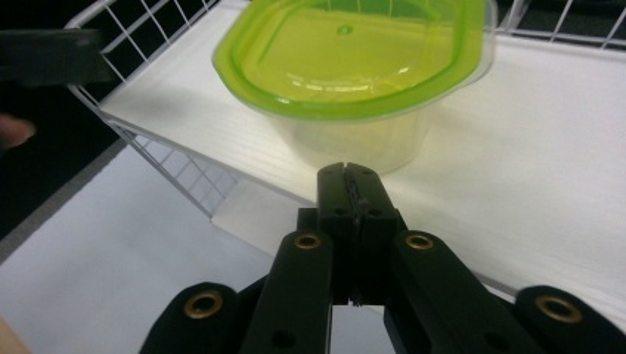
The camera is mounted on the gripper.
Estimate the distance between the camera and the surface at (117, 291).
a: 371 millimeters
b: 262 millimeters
a
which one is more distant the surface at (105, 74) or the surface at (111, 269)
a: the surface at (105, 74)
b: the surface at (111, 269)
b
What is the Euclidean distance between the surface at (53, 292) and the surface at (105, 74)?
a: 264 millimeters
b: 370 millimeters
b
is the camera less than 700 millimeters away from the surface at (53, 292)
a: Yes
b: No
a
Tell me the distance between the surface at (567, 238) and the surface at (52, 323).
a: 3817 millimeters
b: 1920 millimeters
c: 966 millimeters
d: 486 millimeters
d
